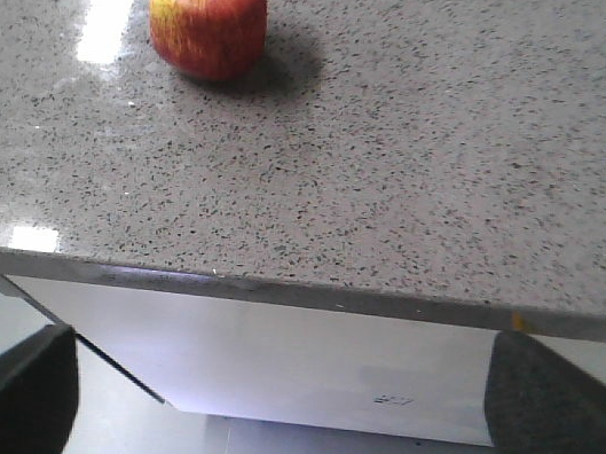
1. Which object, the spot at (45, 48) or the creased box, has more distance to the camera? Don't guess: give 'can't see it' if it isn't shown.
can't see it
